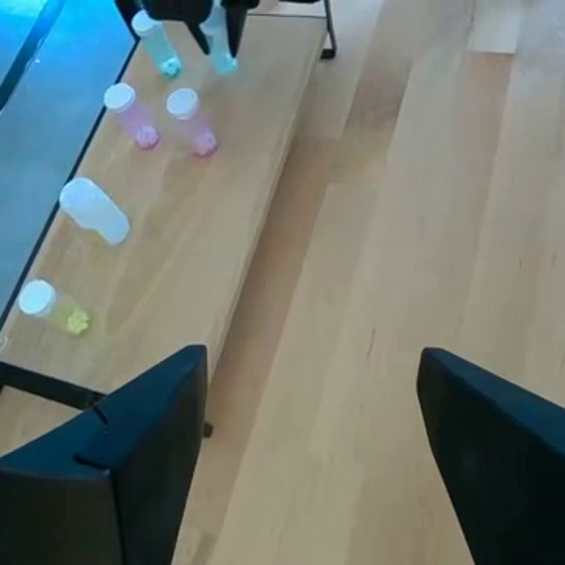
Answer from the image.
1. Which side of the gripper, from the camera's view, would a correct description put the white bottle seen at column 93, row 211 on, left or right?
left
2. If y grows downward from the top of the photo, does the white bottle seen at column 93, row 211 have a smaller y than the yellowish bottle seen at column 52, row 306?
yes
3. If the white bottle seen at column 93, row 211 is the target, which direction of camera turn would correct the aim, right or left?
left
4. Scanning the photo from top to bottom, do you reach the white bottle seen at column 93, row 211 before the yellowish bottle seen at column 52, row 306?
yes
